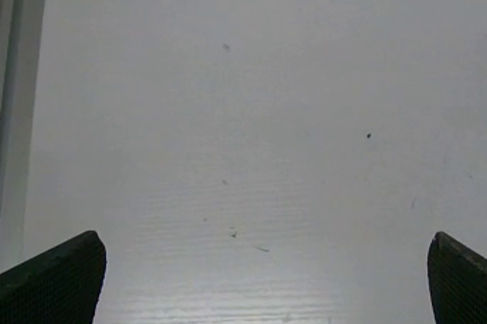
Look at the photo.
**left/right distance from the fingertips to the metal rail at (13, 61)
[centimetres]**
left: 22.4

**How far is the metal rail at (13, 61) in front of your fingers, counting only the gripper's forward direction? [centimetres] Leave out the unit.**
28.7

